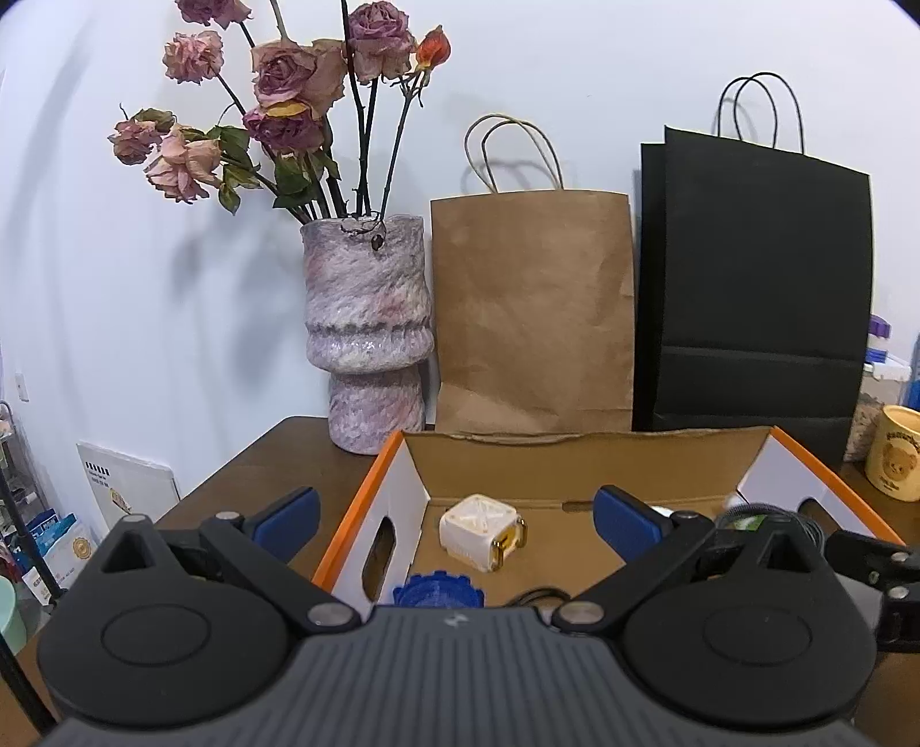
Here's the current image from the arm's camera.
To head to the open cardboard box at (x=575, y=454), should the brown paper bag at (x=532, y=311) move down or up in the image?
down
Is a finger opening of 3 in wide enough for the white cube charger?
Yes
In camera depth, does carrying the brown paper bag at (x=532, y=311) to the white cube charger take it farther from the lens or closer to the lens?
closer
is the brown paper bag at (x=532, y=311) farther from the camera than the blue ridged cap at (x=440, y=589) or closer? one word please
farther
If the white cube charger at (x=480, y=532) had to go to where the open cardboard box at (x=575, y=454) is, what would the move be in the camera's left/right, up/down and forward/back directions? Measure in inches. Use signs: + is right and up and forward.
[+3.0, +1.5, +2.3]
